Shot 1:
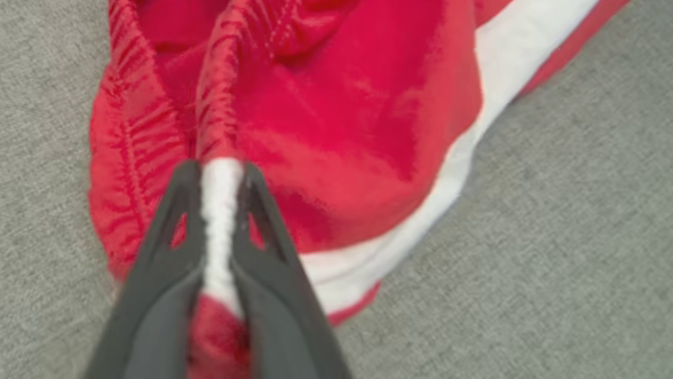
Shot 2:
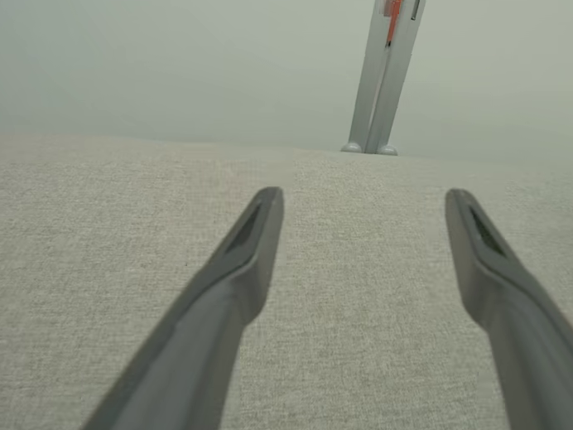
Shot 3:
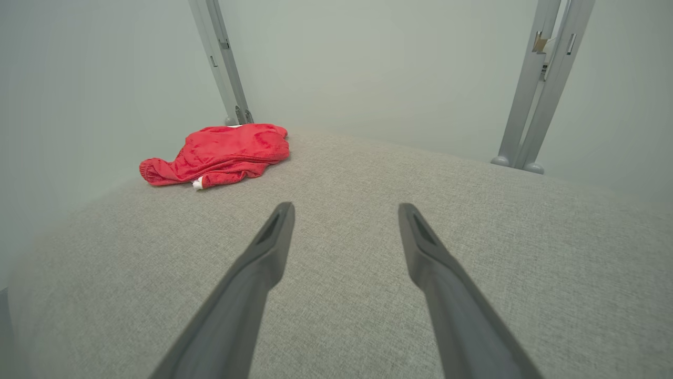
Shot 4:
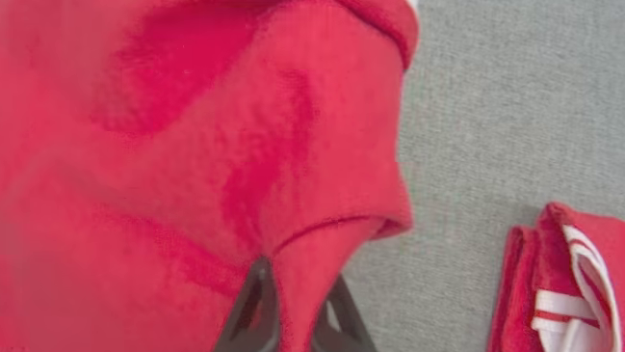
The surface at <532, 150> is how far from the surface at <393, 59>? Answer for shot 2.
About 0.367 m apart.
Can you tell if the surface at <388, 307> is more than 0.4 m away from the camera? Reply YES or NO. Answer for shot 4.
NO.
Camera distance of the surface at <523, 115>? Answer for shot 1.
About 0.187 m from the camera.
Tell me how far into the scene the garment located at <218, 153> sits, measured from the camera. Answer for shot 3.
Depth: 0.401 m.
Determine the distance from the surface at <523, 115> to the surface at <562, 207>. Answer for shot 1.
Somewhere around 0.030 m.
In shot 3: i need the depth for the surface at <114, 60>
It's 0.706 m away.
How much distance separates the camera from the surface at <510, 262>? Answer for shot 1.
I'd say 0.168 m.
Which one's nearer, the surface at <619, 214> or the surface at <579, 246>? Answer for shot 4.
The surface at <579, 246>, I think.
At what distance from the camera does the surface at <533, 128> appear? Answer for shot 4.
It's roughly 0.245 m from the lens.
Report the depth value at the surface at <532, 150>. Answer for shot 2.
Approximately 0.751 m.
